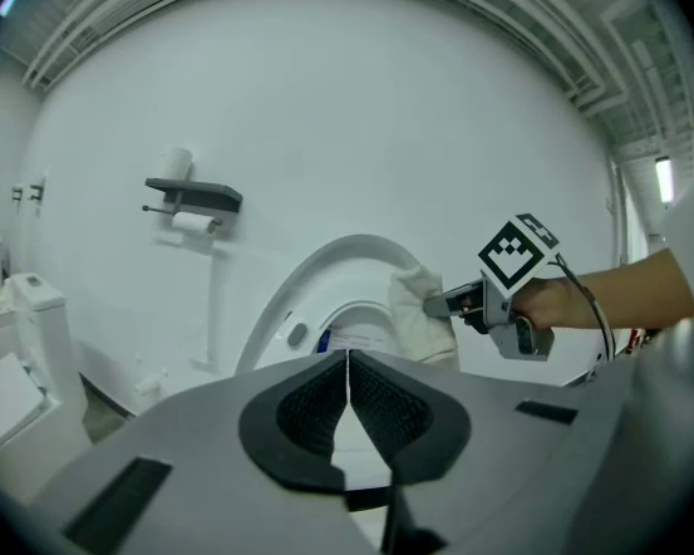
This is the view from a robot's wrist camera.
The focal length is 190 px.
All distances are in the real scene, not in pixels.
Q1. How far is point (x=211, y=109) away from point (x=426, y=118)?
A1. ~70.4 cm

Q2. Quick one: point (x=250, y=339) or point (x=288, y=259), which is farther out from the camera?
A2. point (x=288, y=259)

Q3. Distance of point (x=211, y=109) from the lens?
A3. ~39.3 cm

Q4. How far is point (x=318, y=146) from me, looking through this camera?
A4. ~44.9 cm

